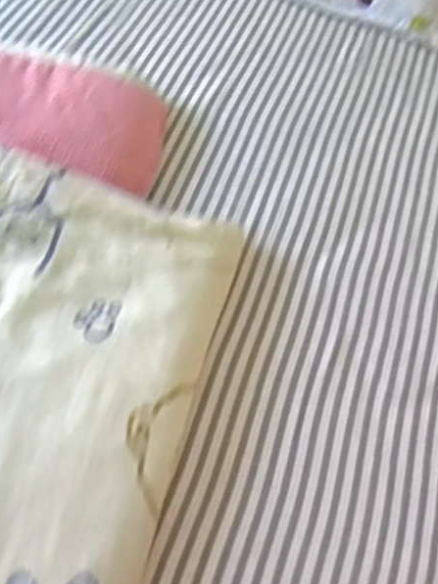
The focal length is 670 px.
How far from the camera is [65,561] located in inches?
22.72

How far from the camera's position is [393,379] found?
0.763 metres

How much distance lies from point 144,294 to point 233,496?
226mm

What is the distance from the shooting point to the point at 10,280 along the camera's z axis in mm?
713

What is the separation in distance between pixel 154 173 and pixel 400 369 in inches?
15.31

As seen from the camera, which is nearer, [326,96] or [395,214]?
[395,214]

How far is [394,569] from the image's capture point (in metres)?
0.652

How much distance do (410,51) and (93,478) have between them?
33.49 inches

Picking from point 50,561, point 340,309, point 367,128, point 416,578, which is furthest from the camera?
point 367,128

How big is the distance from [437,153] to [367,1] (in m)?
0.310

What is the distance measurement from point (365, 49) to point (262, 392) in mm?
640

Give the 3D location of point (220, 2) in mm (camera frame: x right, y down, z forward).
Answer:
(4, -499, 1139)

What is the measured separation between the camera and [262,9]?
44.77 inches

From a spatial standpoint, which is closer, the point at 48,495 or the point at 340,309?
the point at 48,495

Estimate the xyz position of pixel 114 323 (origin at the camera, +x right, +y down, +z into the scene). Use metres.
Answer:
(-0.109, 0.032, 0.701)

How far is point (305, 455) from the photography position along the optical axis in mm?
707

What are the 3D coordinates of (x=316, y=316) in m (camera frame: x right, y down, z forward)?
(0.117, 0.029, 0.796)

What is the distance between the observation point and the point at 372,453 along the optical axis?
0.717 metres

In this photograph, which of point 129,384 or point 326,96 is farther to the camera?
point 326,96

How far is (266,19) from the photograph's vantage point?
3.732 feet

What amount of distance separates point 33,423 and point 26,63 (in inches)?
19.69

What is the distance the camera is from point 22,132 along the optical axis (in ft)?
2.653

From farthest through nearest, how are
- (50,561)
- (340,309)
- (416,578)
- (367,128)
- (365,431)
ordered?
(367,128) > (340,309) > (365,431) > (416,578) > (50,561)
